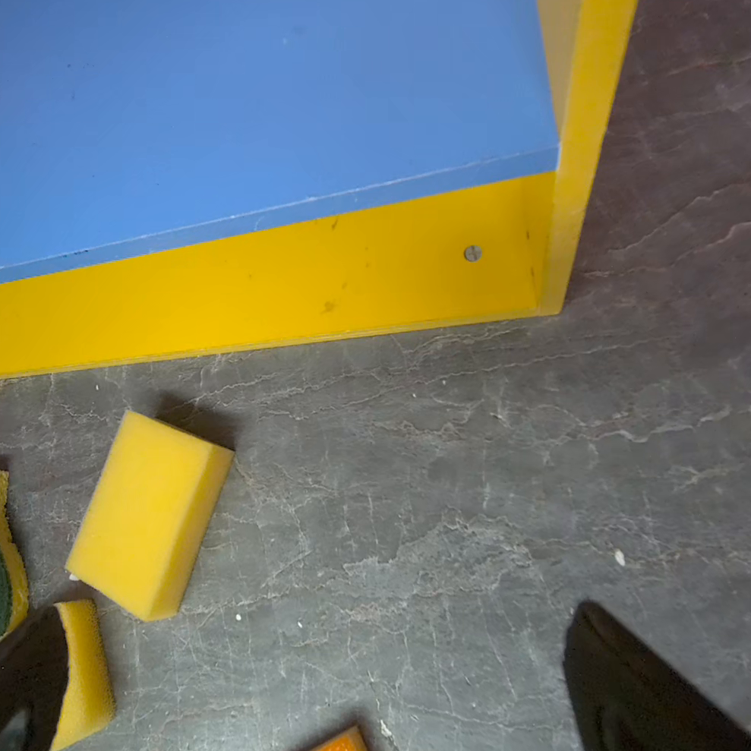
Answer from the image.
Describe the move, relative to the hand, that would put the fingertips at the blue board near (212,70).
4.2 cm to the left, 9.0 cm up, 18.3 cm forward
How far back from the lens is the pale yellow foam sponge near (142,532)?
approx. 30.2 cm
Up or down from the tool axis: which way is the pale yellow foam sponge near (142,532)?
down
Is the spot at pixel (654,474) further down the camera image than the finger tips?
no
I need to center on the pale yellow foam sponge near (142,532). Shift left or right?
left
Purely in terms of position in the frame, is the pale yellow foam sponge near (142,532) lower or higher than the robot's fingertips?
higher
